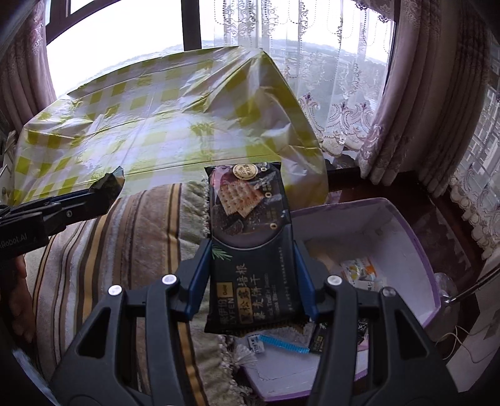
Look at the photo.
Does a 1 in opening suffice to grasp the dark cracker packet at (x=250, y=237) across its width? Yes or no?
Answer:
No
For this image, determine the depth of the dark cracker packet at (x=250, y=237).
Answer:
Approx. 5 in
